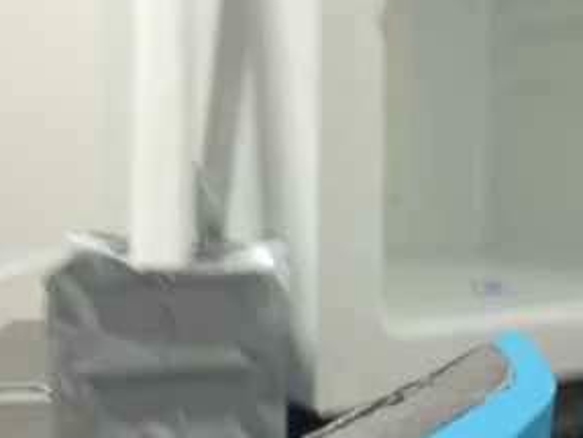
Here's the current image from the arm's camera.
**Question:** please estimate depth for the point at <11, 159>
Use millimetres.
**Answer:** 1202 mm.

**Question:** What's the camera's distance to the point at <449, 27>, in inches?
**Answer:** 30 in.

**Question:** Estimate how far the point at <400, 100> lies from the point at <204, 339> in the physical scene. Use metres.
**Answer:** 0.42 m.

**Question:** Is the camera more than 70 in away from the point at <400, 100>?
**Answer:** No.

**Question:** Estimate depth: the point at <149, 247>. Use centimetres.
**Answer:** 37 cm.

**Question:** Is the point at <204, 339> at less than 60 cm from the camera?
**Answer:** Yes.

